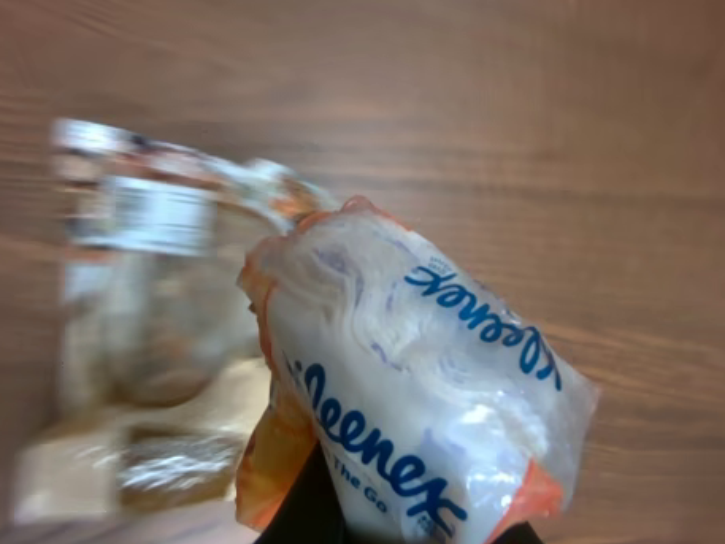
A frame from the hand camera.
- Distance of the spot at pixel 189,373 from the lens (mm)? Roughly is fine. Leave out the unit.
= 333
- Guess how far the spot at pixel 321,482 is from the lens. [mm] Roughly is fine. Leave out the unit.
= 71
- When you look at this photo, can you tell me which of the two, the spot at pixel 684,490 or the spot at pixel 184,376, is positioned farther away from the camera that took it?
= spot at pixel 684,490
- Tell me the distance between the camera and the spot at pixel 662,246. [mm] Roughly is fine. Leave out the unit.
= 412
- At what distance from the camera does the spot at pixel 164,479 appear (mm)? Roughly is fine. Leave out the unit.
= 332
